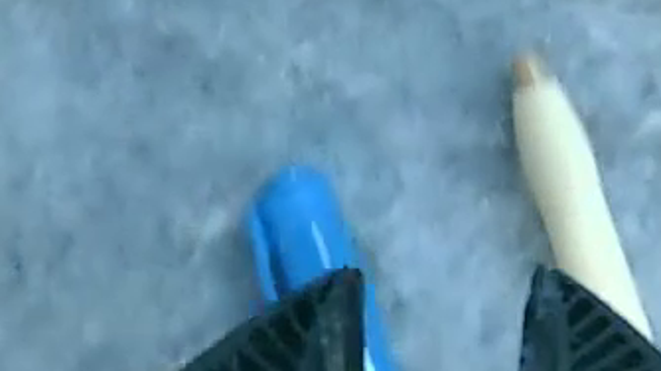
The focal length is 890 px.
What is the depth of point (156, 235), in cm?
14.8
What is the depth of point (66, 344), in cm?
15.0
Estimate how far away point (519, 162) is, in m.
0.147
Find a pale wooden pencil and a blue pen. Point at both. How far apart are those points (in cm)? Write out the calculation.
Pale wooden pencil: pixel (569, 182), depth ~ 14.1 cm
Blue pen: pixel (312, 255), depth ~ 13.9 cm
Difference across the image ~ 4.2 cm
Depth difference = 14.1 - 13.9 = 0.2 cm
Total distance = sqrt(difference across the image**2 + depth difference**2) = sqrt(4.2**2 + 0.2**2) = 4.2 cm
